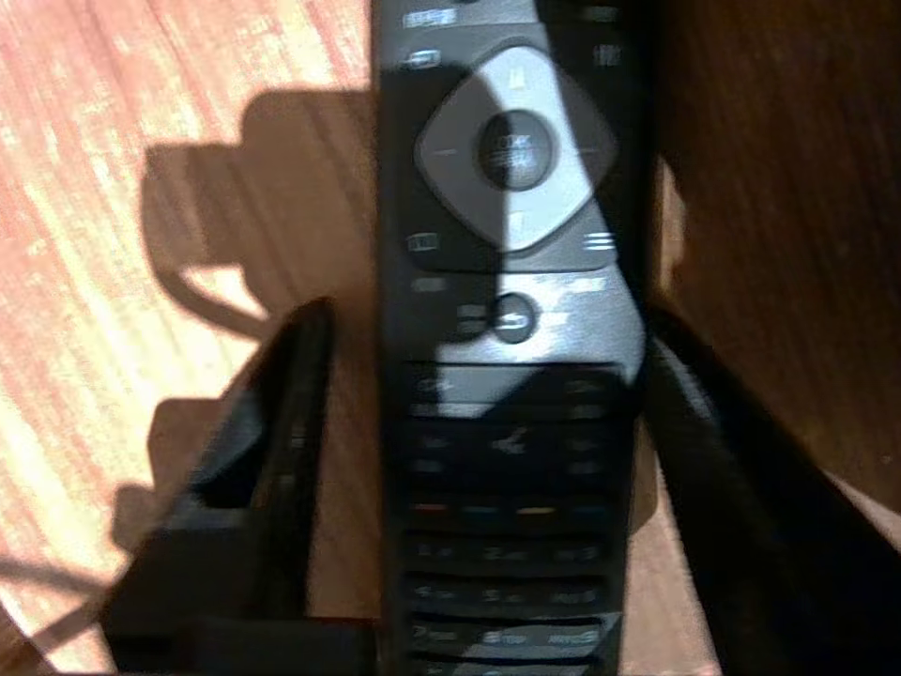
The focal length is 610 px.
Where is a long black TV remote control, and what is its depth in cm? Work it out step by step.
Location: (513, 76)
Endpoints: (380, 338), (645, 338)
Span in the image = 645 − 380 = 265 px
Actual span ≈ 3.7 cm
Distance = focal length × actual span ÷ span in the image = 610 × 3.7 ÷ 265 = 8.5 cm
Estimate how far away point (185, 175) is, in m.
0.129
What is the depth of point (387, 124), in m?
0.082
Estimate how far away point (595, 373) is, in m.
0.082
